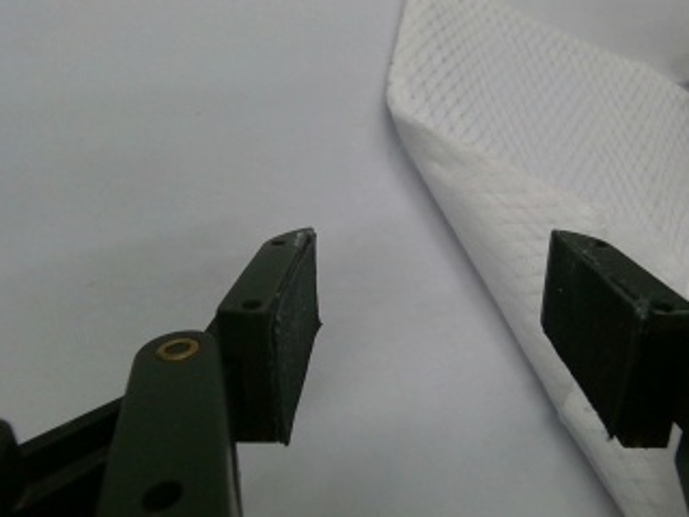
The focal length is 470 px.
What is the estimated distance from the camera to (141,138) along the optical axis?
0.156 meters

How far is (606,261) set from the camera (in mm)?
82

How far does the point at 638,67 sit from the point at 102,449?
306 mm

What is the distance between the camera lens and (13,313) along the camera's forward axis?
0.420 ft

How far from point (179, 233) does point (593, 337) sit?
0.117m

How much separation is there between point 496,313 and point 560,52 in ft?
0.533

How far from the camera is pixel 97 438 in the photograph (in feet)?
0.225

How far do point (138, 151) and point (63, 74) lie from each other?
0.037m

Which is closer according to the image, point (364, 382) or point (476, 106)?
point (364, 382)

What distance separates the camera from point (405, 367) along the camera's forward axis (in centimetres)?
14.7

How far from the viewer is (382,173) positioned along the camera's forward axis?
0.176 metres

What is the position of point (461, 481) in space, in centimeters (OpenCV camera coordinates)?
(3.5, 6.7, 13.7)

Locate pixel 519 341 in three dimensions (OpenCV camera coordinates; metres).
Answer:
(0.062, 0.029, 0.160)

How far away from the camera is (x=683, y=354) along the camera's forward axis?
0.220ft

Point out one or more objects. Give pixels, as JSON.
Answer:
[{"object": "mesh cloth", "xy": [595, 162]}]

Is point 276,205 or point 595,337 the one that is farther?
point 276,205

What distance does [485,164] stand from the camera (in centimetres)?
19.1

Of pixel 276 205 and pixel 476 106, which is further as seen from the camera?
pixel 476 106
